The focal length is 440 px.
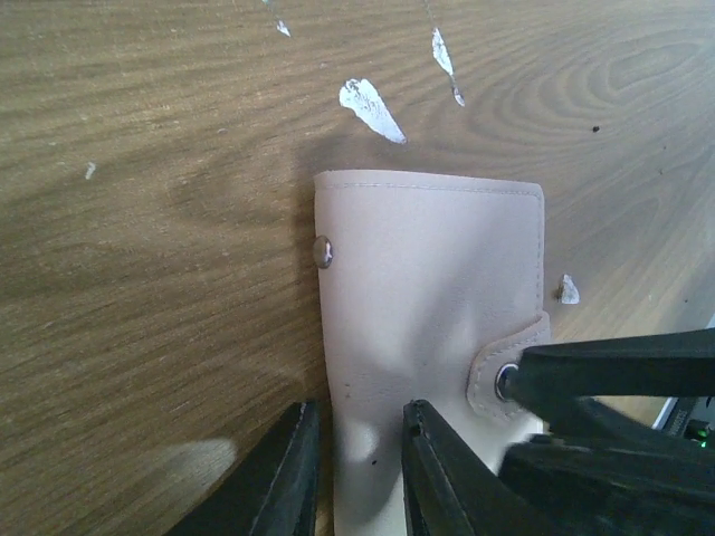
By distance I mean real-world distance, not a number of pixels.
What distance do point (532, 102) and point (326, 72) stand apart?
0.092 metres

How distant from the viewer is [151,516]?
7.8 centimetres

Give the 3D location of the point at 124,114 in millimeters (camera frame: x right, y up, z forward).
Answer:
(-39, 27, 73)

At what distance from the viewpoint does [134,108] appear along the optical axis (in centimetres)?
7.4

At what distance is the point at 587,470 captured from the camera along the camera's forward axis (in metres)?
0.066

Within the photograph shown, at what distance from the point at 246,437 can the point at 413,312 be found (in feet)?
0.144

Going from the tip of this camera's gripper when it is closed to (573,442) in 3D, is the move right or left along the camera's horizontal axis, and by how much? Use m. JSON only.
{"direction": "right", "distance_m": 0.049}

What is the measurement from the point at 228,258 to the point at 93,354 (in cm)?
2.8

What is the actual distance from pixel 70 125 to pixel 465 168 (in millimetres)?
101

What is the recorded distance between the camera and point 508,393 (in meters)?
0.107

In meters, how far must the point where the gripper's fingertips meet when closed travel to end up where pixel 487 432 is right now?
0.042

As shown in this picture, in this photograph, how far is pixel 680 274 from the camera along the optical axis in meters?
0.282

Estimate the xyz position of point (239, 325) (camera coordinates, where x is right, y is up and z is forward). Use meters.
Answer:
(-0.023, -0.011, 0.088)

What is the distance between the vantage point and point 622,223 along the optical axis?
21.5 cm

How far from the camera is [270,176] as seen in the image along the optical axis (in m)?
0.091

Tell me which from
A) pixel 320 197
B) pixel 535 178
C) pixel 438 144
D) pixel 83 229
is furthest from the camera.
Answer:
pixel 535 178

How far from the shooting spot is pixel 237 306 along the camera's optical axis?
0.286ft

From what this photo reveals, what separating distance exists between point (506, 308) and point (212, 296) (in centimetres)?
7.7

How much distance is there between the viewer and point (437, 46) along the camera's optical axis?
0.123 m

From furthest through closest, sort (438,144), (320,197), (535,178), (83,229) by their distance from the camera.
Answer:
1. (535,178)
2. (438,144)
3. (320,197)
4. (83,229)

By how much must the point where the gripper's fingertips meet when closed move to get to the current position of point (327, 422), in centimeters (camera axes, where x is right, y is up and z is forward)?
(-0.7, -0.1, 0.7)

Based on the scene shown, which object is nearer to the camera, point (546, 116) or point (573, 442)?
point (573, 442)

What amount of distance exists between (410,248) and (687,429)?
0.920 feet

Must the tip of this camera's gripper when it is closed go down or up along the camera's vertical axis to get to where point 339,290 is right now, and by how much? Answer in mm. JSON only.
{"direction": "up", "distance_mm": 30}

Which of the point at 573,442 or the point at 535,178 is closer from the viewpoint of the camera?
the point at 573,442

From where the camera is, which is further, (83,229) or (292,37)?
(292,37)

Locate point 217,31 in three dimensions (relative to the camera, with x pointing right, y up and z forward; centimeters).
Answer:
(-2.6, 4.6, 8.3)
